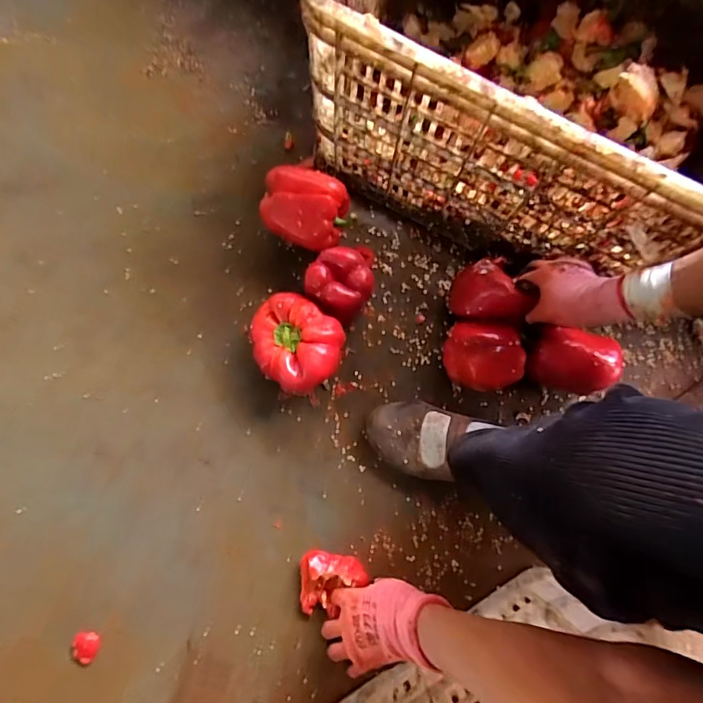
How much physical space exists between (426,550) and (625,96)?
64.1cm

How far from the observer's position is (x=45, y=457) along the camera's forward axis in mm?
620

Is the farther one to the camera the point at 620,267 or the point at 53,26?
the point at 53,26

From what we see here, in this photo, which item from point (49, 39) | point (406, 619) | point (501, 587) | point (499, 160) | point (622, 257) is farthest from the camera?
point (49, 39)

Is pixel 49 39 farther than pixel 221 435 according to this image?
Yes

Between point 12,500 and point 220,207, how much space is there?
1.641 feet

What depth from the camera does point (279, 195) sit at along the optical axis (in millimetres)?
606

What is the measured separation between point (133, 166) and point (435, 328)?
21.01 inches

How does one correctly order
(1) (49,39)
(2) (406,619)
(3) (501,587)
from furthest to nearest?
1. (1) (49,39)
2. (3) (501,587)
3. (2) (406,619)

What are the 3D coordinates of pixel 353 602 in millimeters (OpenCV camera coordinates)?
(2, 275, 496)

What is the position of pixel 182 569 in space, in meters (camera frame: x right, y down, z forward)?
(-0.226, 0.293, 0.609)

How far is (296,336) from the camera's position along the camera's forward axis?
57.8 cm

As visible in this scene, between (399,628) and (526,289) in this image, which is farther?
(526,289)

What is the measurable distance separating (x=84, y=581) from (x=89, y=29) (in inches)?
34.50

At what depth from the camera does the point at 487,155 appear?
1.619ft

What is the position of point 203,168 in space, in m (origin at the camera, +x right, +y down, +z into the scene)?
(-0.232, -0.287, 0.713)

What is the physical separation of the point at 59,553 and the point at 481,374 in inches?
23.84

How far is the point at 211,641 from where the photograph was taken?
1.941 feet

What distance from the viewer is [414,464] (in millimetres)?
598

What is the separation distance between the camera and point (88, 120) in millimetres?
718

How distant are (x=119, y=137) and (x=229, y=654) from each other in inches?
30.43

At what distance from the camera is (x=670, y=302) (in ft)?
1.381

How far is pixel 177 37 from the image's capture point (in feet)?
2.517
